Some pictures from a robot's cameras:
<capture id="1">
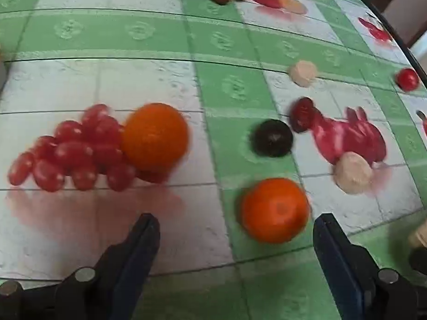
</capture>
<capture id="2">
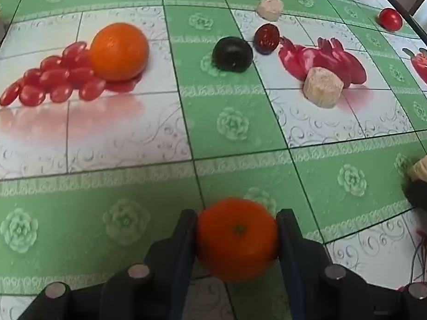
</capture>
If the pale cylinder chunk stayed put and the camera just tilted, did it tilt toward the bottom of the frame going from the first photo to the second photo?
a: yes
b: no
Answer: a
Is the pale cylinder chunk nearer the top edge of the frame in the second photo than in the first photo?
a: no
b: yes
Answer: b
